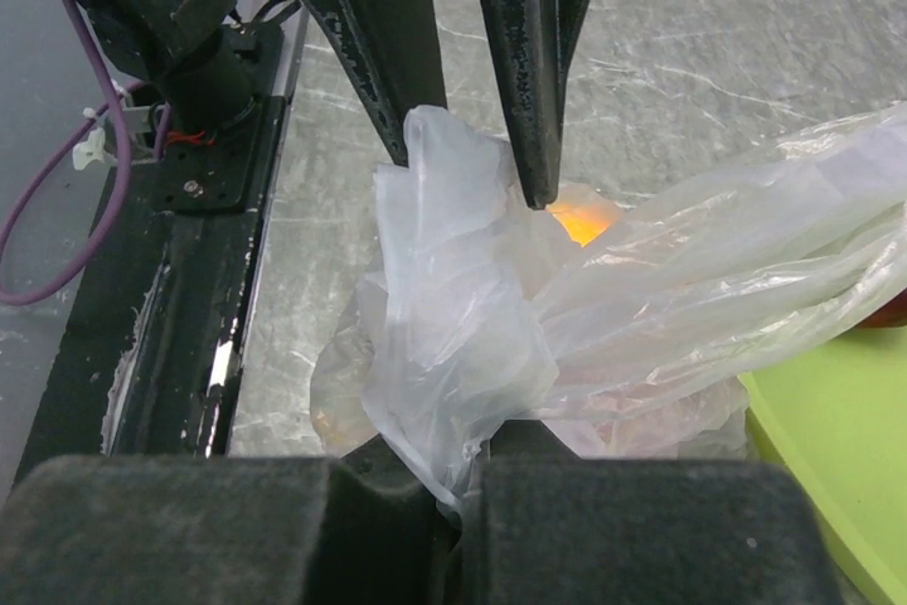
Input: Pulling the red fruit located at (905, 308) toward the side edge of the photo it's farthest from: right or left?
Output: Left.
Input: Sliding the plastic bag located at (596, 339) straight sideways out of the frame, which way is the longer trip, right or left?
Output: Left.
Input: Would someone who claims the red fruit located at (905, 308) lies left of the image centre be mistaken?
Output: Yes.
